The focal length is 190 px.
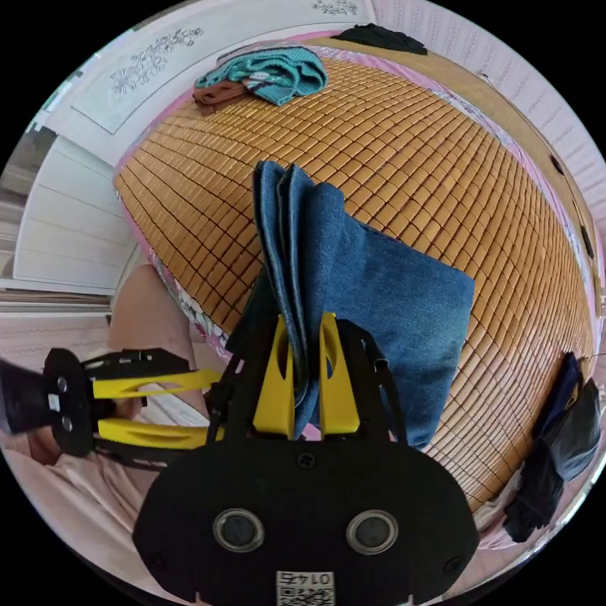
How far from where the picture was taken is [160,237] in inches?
12.84

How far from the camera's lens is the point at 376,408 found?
0.060 meters

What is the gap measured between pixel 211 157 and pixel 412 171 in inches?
16.21

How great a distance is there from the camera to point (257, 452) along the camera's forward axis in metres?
0.043

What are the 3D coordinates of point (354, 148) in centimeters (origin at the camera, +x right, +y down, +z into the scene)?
(9.0, -28.6, 26.8)

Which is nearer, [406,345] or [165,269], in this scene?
[406,345]

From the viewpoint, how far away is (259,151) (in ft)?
0.976

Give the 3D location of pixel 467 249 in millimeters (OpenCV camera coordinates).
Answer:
(269, -92, 229)

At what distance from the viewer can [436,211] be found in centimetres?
24.1

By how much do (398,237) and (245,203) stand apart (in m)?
0.255

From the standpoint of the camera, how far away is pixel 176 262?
0.309 m

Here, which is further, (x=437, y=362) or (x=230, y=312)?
(x=230, y=312)

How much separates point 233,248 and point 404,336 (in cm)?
27.8

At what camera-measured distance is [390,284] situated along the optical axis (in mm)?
211

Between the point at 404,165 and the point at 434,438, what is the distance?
0.476 m

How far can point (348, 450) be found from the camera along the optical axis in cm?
4.3

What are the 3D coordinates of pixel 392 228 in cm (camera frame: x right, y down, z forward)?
(13.4, -11.4, 25.1)

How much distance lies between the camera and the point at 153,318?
302 millimetres

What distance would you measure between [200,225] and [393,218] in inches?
13.10

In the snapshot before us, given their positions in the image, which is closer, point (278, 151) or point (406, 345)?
point (406, 345)

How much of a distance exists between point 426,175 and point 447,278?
202mm
